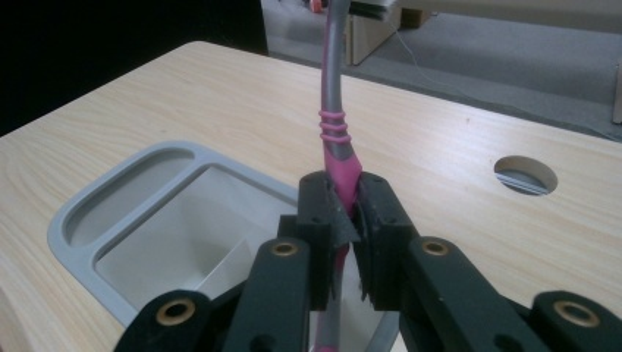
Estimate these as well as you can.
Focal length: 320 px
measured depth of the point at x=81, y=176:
33.1 centimetres
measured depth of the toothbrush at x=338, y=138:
9.1 centimetres
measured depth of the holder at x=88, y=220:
14.6 centimetres
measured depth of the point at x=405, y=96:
38.3 centimetres
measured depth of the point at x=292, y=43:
198.7 centimetres
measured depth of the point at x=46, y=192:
31.8 centimetres
